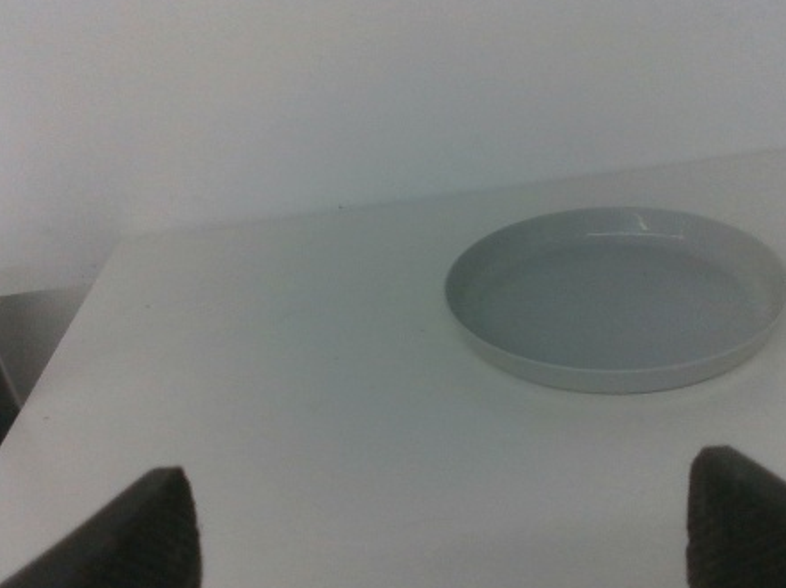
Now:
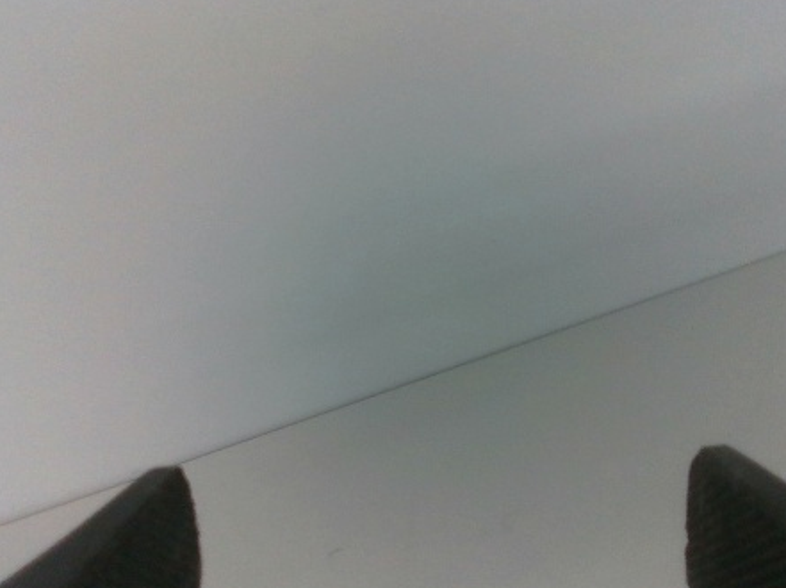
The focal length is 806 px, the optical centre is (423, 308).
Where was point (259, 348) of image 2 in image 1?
[471, 80]
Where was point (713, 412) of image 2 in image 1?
out of view
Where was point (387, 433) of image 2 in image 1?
[577, 198]
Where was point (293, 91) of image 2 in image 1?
out of view
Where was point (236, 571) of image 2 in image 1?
[417, 256]
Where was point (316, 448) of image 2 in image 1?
[505, 202]
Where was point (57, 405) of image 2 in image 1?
[289, 96]
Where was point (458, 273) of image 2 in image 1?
[674, 40]
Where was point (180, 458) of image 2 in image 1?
[379, 192]
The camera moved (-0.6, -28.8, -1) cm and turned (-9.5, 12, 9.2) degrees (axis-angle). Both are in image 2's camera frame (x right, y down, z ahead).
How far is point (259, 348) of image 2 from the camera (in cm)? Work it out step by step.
In image 1: (471, 80)
Lens distortion: small
Without the rotation = (471, 80) rotated by (9.5, -12, -9.2) degrees = (247, -69)
Disparity in y = -69 - 348 = -417 px
Pixels from centre = -69 - 308 = -377 px
Depth = (focal length · move down - pixels from centre · move ahead) / disparity = (806 · (-28.8) - (-377) · (-1)) / (-417) = (-23212.8 - 377) / (-417) = -23589.8 / (-417) = 56.6 cm
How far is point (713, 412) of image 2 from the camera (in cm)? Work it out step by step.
In image 1: out of view, so can't triangulate
Estimated depth ≈ 59.6 cm
